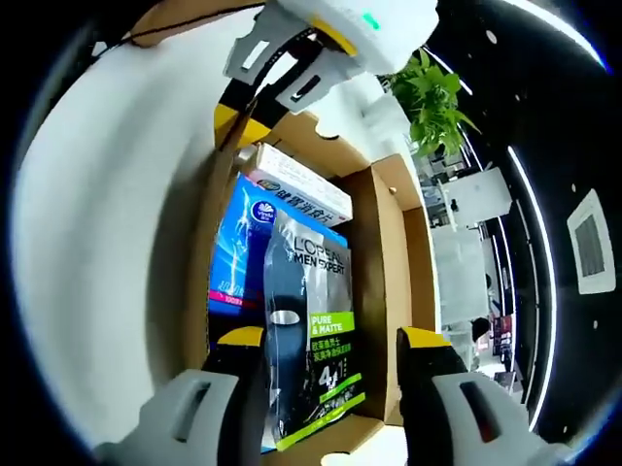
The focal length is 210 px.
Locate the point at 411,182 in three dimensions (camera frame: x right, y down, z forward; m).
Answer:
(0.126, -0.080, 0.274)

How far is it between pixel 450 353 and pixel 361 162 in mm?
209

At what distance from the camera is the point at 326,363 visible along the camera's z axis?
0.135 m

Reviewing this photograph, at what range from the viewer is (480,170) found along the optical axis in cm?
397.1

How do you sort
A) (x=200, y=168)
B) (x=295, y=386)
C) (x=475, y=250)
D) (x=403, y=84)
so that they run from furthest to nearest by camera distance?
1. (x=475, y=250)
2. (x=403, y=84)
3. (x=200, y=168)
4. (x=295, y=386)

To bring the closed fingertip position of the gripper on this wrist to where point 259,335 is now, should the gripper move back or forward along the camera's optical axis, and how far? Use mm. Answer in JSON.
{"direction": "back", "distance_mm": 37}

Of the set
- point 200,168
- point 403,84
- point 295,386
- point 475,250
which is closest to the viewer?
point 295,386

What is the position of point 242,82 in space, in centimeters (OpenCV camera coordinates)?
(-5.6, -10.4, 9.9)

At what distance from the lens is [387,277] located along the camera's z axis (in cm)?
19.3

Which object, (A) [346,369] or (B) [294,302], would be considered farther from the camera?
(A) [346,369]

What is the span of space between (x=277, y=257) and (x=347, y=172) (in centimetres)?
15.3

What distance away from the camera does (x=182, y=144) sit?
5.91 inches

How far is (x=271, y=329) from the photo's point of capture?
0.345 feet

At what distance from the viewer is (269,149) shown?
148 mm

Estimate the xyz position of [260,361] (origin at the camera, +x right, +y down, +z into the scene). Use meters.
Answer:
(-0.028, 0.054, 0.074)

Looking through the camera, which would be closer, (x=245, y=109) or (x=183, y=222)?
(x=245, y=109)

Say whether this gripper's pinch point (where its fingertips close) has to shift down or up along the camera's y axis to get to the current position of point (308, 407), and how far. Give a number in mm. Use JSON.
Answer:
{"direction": "down", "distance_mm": 61}

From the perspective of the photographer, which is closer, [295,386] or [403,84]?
[295,386]

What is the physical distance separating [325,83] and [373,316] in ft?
0.658

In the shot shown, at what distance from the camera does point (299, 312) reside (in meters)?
0.124

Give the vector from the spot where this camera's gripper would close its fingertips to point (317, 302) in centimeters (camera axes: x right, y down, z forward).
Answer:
(-1.7, -0.7, 1.8)

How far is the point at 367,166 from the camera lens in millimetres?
232

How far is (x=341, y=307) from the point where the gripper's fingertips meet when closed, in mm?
42

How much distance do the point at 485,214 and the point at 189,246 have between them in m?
5.549

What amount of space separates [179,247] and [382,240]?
189mm

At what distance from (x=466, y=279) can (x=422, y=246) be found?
2.481 feet

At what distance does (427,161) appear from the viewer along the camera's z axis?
15.329 ft
